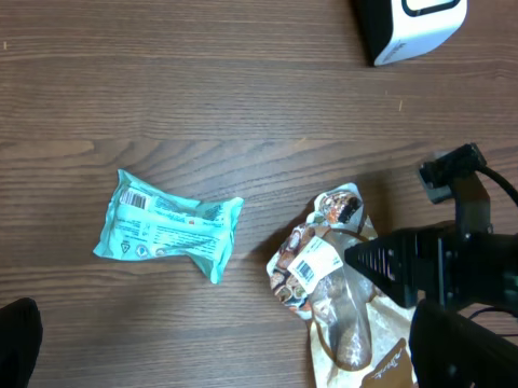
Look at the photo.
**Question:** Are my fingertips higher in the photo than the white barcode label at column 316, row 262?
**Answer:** no

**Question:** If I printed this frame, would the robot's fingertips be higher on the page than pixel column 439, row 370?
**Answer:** yes

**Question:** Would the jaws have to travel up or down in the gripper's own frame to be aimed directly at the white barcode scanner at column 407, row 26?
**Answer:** up

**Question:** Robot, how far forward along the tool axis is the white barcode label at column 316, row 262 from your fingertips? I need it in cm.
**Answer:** approximately 22.1 cm

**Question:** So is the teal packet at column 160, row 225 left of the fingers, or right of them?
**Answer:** left

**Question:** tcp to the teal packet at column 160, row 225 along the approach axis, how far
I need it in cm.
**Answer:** approximately 20.5 cm

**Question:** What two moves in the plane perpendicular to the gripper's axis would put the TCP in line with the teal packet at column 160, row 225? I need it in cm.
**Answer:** left by 5.5 cm / down by 9.4 cm

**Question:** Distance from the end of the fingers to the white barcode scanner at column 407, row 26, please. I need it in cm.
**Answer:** approximately 37.4 cm

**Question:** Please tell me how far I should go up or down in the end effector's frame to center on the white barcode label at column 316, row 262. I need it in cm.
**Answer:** down by 14.8 cm

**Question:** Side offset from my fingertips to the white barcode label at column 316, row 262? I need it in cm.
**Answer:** right by 9.8 cm

